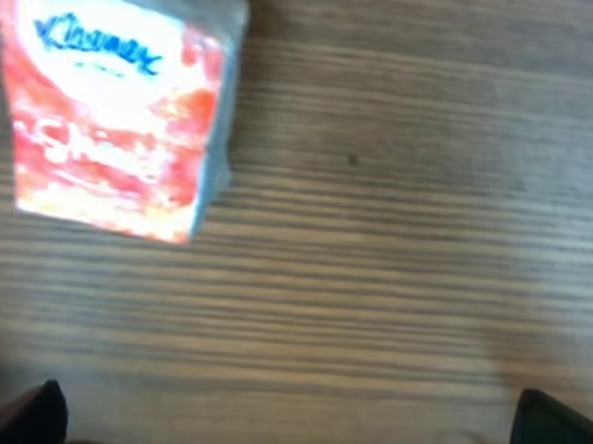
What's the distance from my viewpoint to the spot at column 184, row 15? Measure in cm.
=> Approximately 11.6 cm.
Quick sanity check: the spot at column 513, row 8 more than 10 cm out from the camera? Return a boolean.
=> true
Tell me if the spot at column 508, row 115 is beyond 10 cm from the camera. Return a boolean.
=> true
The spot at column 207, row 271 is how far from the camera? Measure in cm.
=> Its depth is about 20.9 cm.
